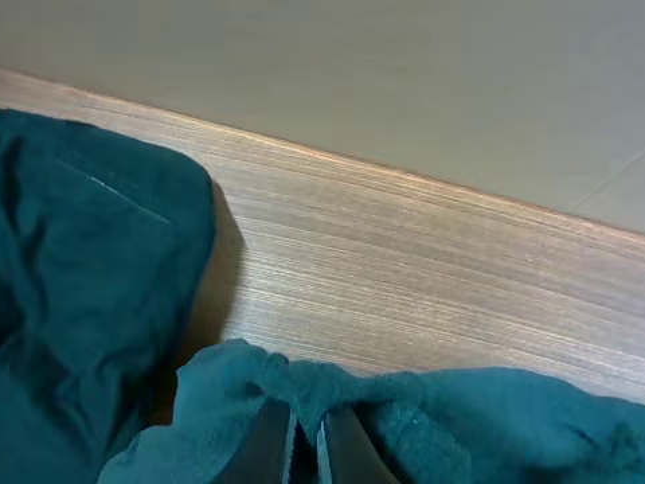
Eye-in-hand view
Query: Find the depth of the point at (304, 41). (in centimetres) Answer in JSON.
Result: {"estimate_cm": 36.8}
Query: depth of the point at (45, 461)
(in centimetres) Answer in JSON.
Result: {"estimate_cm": 26.0}
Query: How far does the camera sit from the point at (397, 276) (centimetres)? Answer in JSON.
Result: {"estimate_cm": 43.7}
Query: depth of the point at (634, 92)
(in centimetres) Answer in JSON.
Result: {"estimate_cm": 33.6}
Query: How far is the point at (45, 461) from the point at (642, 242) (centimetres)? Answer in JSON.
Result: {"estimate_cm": 58.4}
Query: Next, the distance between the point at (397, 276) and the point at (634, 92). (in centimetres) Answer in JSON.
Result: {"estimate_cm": 24.4}
